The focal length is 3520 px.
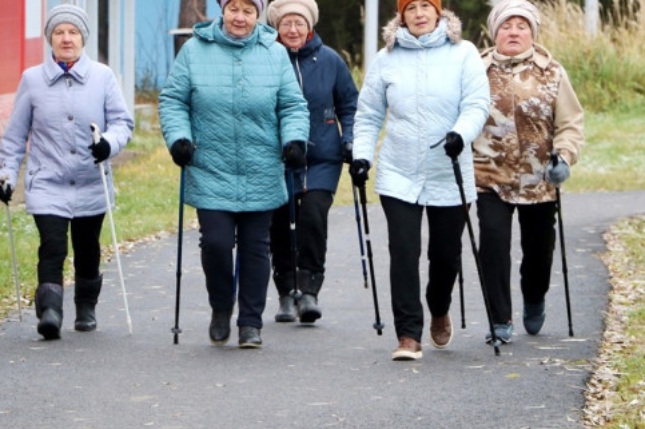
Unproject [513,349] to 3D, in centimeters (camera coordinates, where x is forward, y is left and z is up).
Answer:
(1690, -92, -65)

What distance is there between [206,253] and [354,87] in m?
2.26

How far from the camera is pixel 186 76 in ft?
54.6

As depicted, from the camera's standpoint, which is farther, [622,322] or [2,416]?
[622,322]

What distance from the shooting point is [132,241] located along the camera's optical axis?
24.6 metres

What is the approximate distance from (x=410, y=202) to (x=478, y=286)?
4897mm

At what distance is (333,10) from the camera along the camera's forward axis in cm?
7797

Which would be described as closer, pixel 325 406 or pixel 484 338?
pixel 325 406

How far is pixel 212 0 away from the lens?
62497 mm

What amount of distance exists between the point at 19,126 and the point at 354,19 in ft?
200

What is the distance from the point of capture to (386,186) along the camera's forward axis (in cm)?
1624

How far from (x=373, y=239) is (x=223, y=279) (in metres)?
8.57

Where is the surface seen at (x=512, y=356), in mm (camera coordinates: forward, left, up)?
(16512, -889, -664)

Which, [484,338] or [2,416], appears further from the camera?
[484,338]

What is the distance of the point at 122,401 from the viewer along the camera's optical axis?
565 inches

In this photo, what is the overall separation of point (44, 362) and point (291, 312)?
9.23 feet

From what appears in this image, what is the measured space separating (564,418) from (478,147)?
348 centimetres

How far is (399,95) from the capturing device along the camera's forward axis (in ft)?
53.2

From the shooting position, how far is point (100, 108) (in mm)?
17462

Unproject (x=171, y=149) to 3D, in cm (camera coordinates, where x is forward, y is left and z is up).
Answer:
(1611, 69, 30)

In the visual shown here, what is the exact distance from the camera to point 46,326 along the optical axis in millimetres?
17033
